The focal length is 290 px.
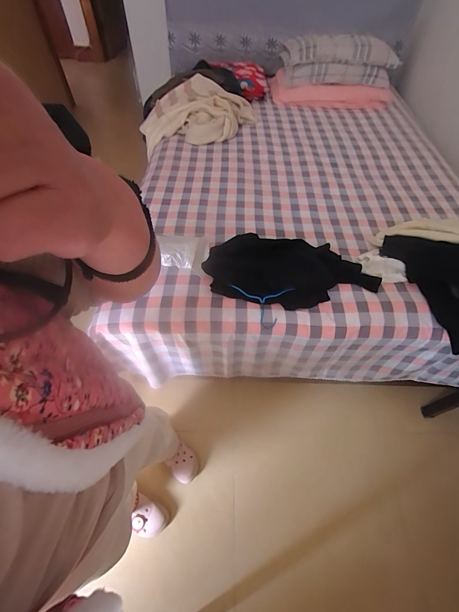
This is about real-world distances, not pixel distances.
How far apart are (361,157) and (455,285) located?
0.888 metres

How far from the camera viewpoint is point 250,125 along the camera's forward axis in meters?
1.600

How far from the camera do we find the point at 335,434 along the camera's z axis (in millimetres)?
1376

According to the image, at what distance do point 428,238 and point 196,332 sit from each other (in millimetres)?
818

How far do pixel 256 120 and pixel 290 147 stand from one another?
30.6cm

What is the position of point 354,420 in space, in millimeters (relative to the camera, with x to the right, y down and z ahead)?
(602, 550, 1382)

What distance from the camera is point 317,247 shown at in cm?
103.1

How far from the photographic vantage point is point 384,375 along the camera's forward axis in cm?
113.0

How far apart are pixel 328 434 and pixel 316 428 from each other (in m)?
0.062

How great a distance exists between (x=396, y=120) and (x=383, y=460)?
182.3 cm

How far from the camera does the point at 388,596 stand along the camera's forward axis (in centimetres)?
102.2

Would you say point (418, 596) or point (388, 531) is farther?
point (388, 531)

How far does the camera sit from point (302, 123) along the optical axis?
1653 mm

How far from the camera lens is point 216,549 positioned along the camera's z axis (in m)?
1.027

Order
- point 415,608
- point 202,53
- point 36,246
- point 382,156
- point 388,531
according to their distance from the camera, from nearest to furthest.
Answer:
point 36,246 → point 415,608 → point 388,531 → point 382,156 → point 202,53

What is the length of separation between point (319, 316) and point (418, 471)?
0.936 meters

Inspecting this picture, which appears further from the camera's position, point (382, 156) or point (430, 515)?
point (382, 156)

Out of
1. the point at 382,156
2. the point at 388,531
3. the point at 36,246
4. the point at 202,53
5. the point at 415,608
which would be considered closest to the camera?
the point at 36,246

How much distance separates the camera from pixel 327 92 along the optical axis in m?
1.676

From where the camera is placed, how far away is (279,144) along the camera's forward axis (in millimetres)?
1517

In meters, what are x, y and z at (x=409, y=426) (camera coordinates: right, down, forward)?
(0.828, 0.554, 1.321)

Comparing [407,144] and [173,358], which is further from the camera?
[407,144]

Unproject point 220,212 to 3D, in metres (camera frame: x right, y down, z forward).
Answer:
(-0.035, -0.382, 1.175)
